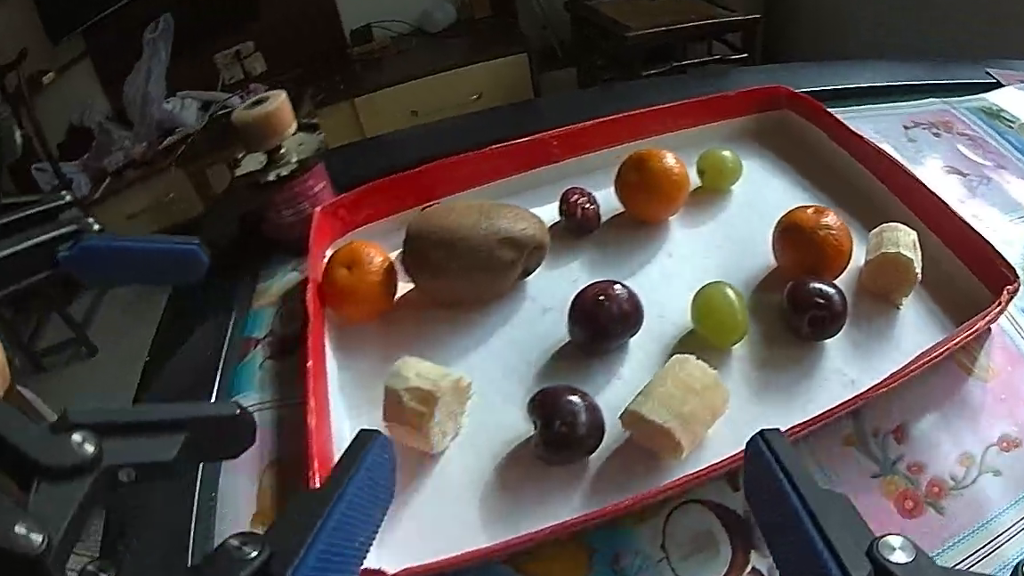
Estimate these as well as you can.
<question>Which one is farther, camera-wise: the green grape at (718,309) or the dark plum at (565,417)?</question>
<answer>The green grape.</answer>
<question>gripper aperture needed for the green grape at (718,309)?</question>
<answer>~22 mm.</answer>
<question>How much is the distance from the banana chunk at (669,417) to the green grape at (718,309)?</question>
<answer>~54 mm.</answer>
<question>Jaw opening for the dark plum at (565,417)?</question>
<answer>~23 mm.</answer>
